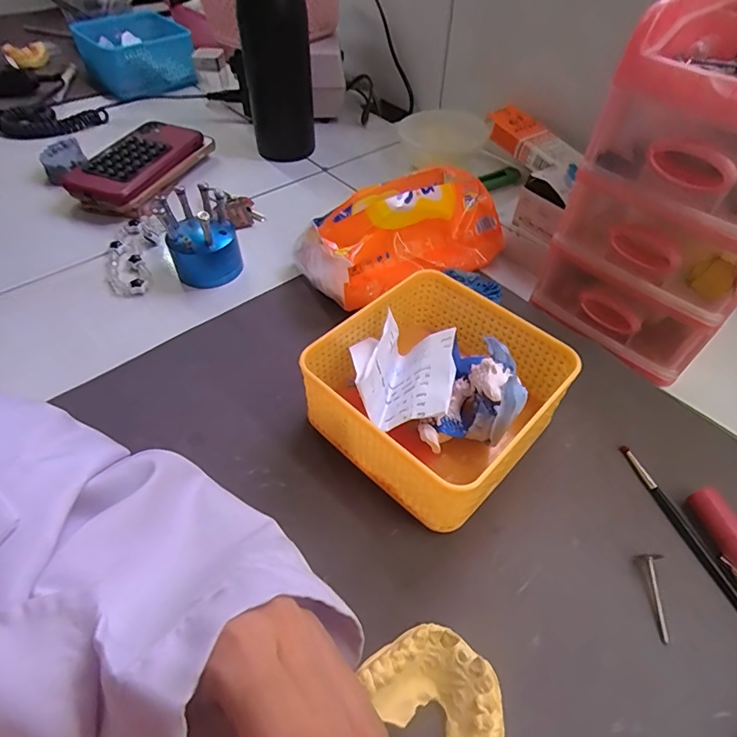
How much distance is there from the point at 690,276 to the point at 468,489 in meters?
0.213

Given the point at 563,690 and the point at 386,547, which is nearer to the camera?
the point at 563,690

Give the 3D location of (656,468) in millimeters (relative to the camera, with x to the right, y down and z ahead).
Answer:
(190, 66, 305)

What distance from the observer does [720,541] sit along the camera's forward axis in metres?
0.267

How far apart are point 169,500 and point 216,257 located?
0.231m

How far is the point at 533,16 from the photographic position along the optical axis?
0.679m

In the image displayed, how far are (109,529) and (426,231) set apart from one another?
31.8 centimetres

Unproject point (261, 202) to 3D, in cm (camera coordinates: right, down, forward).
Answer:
(-11.7, -18.2, 52.1)

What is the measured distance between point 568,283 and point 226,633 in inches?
14.59

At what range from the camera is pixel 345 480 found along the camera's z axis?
0.301 metres

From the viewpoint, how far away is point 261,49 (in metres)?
0.489

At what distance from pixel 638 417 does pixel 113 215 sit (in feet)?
1.702

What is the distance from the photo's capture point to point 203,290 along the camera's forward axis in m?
0.422

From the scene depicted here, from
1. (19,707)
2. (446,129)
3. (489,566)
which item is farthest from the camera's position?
(446,129)

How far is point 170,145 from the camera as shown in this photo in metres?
0.532

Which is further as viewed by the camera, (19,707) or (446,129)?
(446,129)

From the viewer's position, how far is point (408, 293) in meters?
0.339

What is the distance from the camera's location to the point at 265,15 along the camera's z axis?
0.473 metres

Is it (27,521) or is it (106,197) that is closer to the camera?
(27,521)

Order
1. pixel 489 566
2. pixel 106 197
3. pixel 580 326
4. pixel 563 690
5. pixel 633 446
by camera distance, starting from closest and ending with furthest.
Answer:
pixel 563 690
pixel 489 566
pixel 633 446
pixel 580 326
pixel 106 197

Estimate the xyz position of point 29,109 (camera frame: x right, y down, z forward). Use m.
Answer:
(-0.479, -0.366, 0.676)

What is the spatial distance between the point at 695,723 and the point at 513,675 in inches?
3.39

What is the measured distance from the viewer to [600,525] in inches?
11.07
